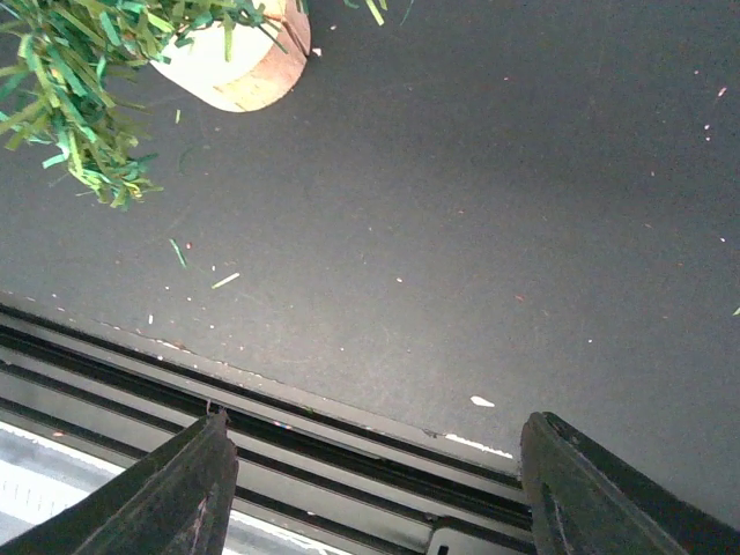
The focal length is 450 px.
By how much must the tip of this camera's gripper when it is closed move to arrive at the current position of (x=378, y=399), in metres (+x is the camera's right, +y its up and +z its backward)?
(0.006, -0.049, -0.213)

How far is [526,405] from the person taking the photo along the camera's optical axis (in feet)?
0.963

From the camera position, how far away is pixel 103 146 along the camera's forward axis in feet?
0.417

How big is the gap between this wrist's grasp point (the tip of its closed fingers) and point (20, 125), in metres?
0.122

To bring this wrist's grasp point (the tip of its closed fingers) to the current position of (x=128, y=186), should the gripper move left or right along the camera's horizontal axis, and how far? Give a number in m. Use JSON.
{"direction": "left", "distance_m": 0.076}

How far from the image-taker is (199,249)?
0.320 meters

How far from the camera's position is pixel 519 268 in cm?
28.8

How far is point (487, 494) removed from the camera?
309mm

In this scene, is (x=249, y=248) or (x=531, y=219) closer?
(x=531, y=219)

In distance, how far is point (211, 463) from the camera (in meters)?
0.082

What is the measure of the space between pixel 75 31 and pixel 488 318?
25.1 centimetres

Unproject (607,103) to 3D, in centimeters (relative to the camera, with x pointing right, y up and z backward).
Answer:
(14.8, 10.7, -27.4)

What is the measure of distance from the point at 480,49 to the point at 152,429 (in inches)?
13.80

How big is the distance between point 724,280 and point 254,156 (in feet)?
1.008

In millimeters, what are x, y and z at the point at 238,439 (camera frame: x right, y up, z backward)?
(-92, -117, -326)

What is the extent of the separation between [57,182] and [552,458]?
1.249ft

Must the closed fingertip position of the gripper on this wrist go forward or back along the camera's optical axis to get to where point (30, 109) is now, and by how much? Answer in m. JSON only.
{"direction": "forward", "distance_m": 0.020}

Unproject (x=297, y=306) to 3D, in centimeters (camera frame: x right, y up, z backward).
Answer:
(-4.7, -1.9, -31.2)

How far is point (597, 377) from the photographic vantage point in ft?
0.937

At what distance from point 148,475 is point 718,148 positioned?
33.2cm

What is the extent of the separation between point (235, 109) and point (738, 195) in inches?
12.52

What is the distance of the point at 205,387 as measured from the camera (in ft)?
1.087

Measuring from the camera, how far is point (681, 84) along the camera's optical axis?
10.50 inches

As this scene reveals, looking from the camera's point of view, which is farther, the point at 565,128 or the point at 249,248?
the point at 249,248
